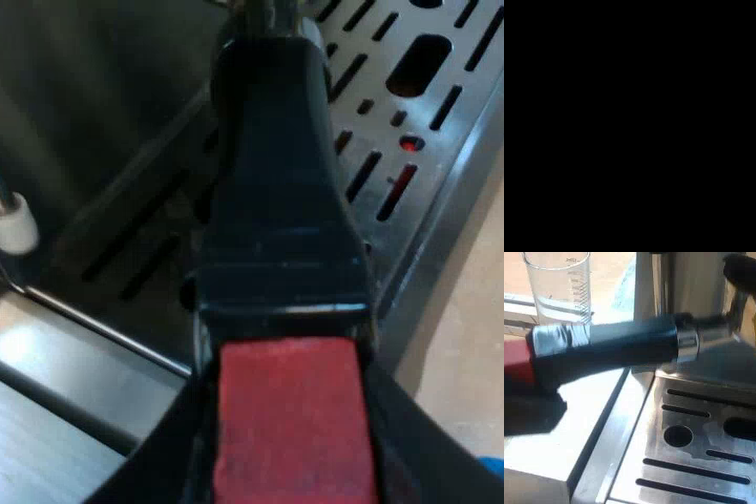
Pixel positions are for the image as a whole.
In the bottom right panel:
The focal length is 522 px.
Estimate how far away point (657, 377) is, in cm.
39.0
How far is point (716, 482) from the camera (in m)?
0.314
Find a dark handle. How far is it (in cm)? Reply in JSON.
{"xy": [616, 341], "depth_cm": 26.0}
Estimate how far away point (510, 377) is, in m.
0.245
